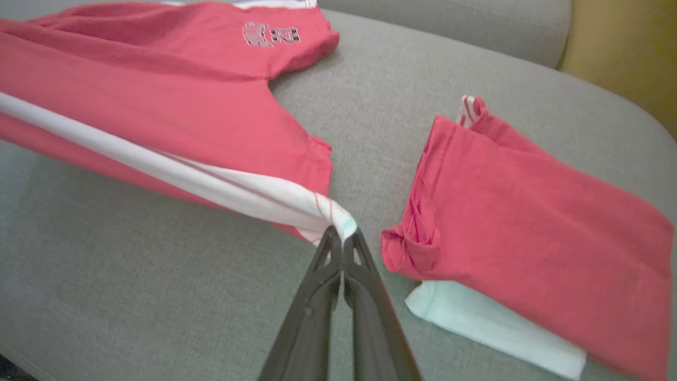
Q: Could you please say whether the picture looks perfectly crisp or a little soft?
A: The picture looks a little soft, with fine details slightly blurred.
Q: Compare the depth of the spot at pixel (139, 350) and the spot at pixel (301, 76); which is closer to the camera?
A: The spot at pixel (139, 350)
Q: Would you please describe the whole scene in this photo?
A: A dark gripper is holding the white edge of a red garment that is spread over a grey upholstered surface, which looks like a sofa. To the right lies a folded red cloth, with a pale rolled or folded cloth partly beneath it. A patch of yellow is visible in the top right corner.
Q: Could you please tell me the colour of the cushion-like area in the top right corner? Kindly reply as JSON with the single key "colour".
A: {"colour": "yellow"}
